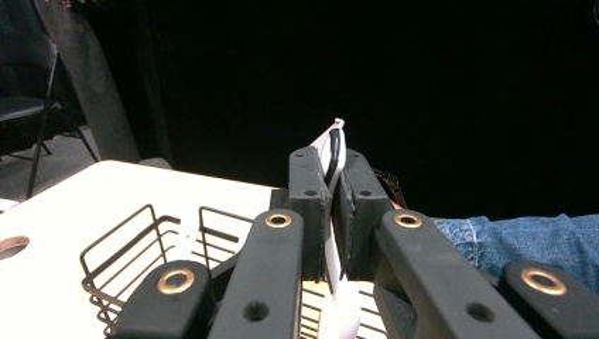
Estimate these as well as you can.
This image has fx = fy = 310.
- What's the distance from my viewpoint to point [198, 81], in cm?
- 112.0cm
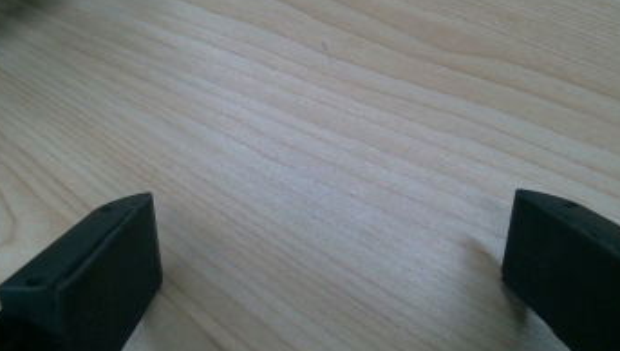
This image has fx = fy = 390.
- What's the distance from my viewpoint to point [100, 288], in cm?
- 6.7cm
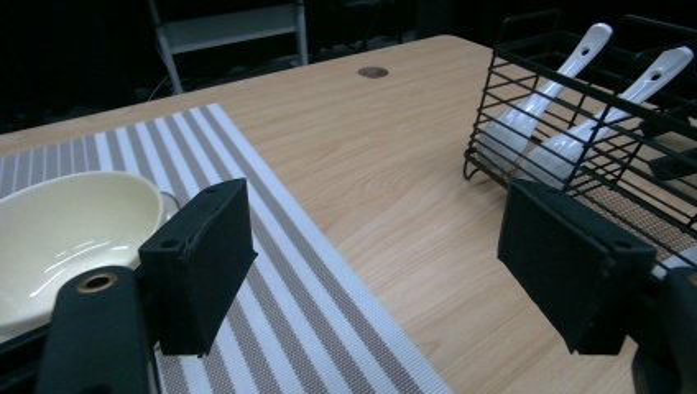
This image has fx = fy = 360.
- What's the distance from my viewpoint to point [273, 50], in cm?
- 230.8cm
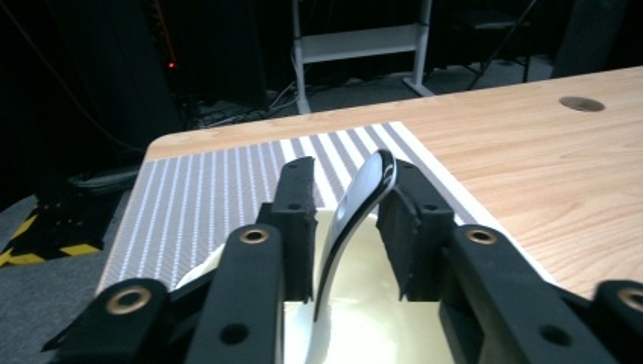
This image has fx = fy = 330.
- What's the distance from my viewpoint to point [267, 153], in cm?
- 36.7cm
